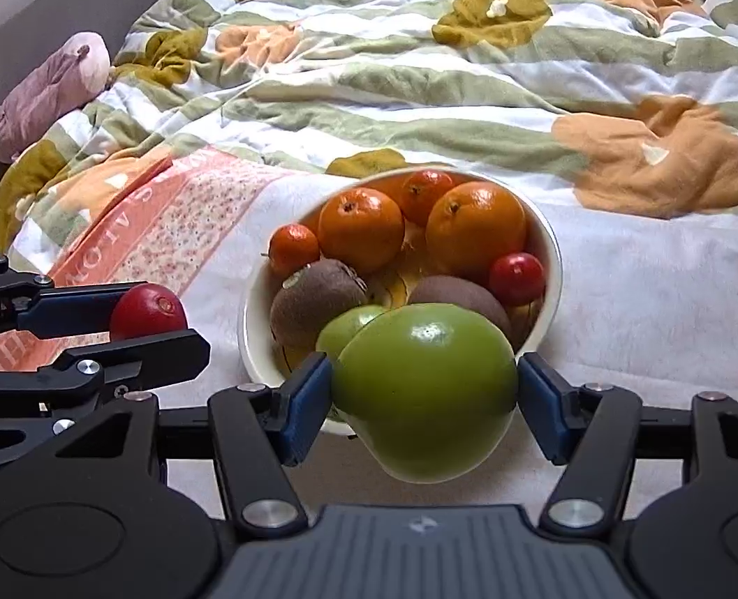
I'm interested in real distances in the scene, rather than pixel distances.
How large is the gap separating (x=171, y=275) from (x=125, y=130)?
794 millimetres

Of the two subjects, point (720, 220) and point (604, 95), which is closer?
point (720, 220)

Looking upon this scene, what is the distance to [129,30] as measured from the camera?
4.218ft

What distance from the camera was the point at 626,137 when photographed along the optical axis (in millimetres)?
597

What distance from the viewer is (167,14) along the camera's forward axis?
49.64 inches

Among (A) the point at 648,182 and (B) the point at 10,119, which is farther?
(B) the point at 10,119

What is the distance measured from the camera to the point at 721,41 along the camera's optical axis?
58.2 cm

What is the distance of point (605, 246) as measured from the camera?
313mm

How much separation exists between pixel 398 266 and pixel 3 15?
57.45 inches

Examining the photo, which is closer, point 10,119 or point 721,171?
point 721,171

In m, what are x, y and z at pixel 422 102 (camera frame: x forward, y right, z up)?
(0.810, 0.085, 0.323)

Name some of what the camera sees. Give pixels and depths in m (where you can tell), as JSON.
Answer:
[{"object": "green fruit", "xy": [348, 331]}, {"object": "green apple", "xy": [424, 401], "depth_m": 0.124}, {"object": "white bowl", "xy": [550, 258], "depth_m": 0.280}, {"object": "red apple", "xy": [149, 310], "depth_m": 0.167}, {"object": "pink plush toy", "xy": [51, 91], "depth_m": 1.028}, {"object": "flowered quilt", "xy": [554, 56], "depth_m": 0.715}]

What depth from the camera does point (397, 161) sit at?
0.721 m

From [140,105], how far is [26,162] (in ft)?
1.012

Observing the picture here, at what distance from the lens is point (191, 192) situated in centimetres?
50.9

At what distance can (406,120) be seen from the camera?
2.600ft

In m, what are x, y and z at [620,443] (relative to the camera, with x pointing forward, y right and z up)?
(0.074, 0.039, -0.024)

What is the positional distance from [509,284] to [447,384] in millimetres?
160
